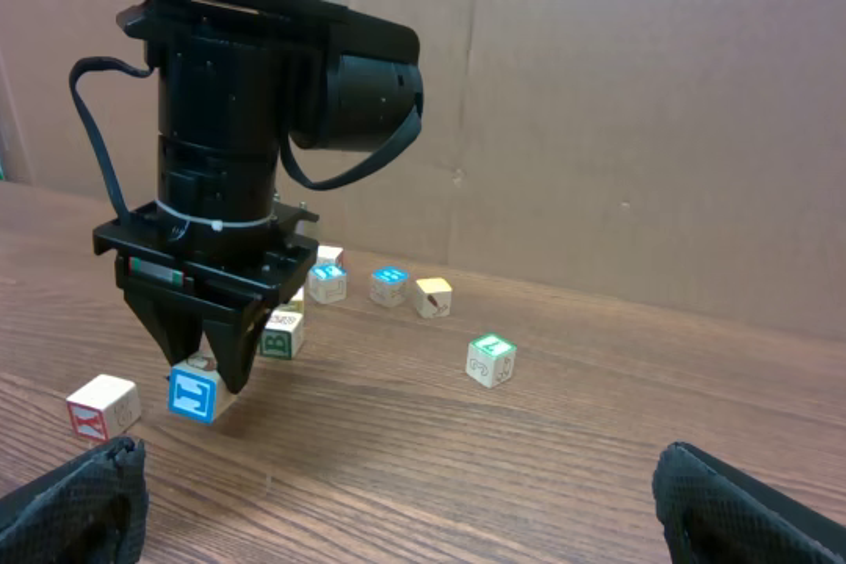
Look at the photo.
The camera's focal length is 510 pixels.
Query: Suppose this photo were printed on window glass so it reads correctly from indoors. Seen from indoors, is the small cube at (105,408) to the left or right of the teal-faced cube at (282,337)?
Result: Left.
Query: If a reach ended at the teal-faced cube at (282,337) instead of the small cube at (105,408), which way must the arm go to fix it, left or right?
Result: Left.
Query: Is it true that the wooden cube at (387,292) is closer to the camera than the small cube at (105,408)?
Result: No.
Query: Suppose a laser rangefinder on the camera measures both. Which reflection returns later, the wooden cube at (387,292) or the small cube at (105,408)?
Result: The wooden cube.
